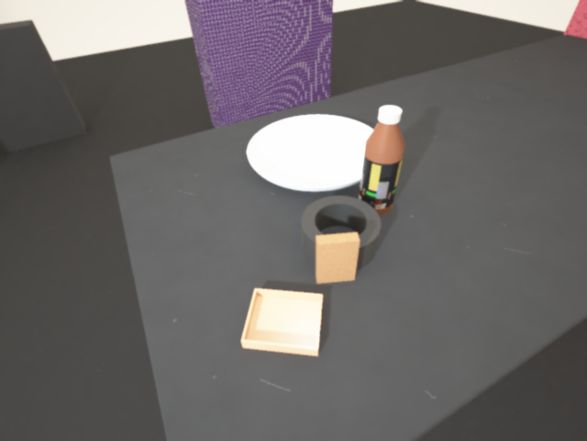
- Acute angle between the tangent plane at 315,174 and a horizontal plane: 0°
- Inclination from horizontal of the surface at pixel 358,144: 25°
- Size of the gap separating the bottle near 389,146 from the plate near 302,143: 0.6 cm
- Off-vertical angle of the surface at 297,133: 63°
